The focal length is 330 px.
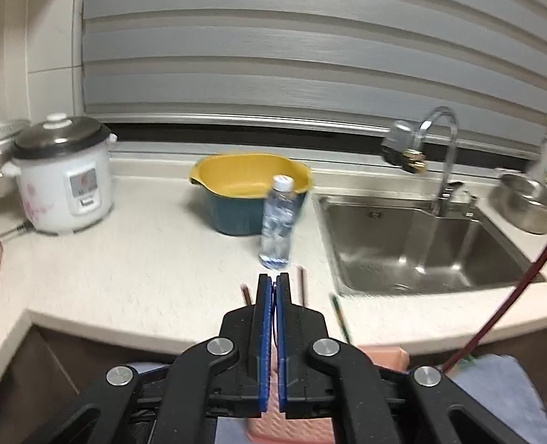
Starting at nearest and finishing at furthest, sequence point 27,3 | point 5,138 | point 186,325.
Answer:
point 186,325 < point 5,138 < point 27,3

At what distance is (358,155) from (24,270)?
988 millimetres

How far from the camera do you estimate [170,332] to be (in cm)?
47.0

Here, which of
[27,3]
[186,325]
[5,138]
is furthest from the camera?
[27,3]

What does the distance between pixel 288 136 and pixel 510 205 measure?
76.9 centimetres

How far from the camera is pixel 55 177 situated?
558mm

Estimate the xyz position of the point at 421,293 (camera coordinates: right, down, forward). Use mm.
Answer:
(287, 144, 581)

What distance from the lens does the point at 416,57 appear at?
2.696 feet

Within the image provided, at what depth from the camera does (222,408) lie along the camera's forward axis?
0.234ft

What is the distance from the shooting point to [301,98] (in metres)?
0.89

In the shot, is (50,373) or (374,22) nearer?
(50,373)

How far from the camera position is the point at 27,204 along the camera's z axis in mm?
581

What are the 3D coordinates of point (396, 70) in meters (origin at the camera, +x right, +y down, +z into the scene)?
(0.368, -0.446, 0.842)

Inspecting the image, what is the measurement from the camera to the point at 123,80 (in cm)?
83.7

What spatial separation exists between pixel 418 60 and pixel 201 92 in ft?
2.16

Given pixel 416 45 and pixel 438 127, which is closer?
pixel 416 45

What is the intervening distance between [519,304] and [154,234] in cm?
82.1

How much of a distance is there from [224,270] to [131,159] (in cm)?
54.8

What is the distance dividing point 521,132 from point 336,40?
0.80 meters

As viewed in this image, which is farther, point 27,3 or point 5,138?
point 27,3

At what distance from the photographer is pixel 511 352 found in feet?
1.85

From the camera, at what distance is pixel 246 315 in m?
0.10

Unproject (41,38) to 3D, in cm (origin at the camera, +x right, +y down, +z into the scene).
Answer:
(-73.4, -55.7, 70.5)
